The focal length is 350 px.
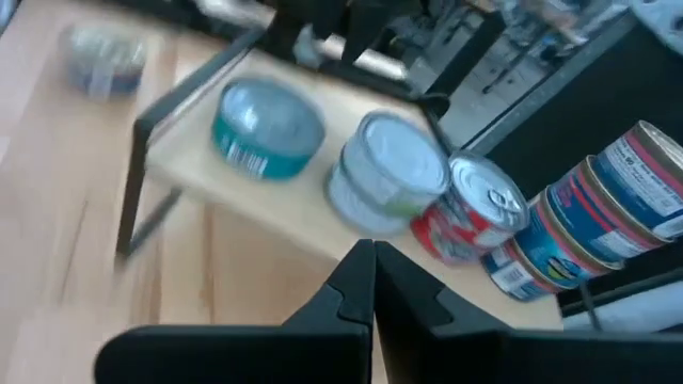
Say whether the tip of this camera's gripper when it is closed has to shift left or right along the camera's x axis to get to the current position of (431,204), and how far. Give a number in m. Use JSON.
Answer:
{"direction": "right", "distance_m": 0.065}

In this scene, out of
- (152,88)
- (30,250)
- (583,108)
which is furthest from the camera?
(583,108)

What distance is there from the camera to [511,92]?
380.7cm

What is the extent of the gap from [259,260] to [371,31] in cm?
26.0

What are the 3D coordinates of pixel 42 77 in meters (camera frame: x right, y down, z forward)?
(-0.341, -0.133, 0.388)

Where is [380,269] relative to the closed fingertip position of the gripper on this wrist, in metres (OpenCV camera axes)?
(-0.001, 0.000, -0.025)

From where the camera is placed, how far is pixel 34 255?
0.286 metres

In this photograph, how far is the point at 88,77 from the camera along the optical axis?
1.292 feet

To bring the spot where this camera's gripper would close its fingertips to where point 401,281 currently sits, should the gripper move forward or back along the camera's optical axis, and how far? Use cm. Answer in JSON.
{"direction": "back", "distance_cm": 3.3}

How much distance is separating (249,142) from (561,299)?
61.53 inches

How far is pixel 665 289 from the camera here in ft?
3.501

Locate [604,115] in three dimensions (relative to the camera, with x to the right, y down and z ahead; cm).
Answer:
(92.5, -27.8, 120.7)

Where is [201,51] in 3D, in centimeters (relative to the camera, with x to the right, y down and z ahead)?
(-22.8, -23.0, 55.2)

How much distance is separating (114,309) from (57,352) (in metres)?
0.045

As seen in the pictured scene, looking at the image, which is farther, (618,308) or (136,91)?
(618,308)

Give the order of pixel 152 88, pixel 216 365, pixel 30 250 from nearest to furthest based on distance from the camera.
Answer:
pixel 216 365 → pixel 30 250 → pixel 152 88

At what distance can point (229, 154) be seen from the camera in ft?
0.821

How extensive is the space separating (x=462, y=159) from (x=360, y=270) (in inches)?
9.84

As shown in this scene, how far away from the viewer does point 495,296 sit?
0.316 meters

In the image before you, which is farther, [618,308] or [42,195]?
[618,308]

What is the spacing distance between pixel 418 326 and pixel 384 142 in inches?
8.02

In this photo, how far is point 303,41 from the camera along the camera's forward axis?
0.654m

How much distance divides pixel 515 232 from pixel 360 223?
0.127m

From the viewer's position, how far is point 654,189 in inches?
9.11

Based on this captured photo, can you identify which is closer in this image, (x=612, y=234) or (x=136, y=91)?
(x=612, y=234)

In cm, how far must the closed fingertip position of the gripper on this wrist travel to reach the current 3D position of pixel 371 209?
15.6

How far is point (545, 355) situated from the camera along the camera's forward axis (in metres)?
0.035
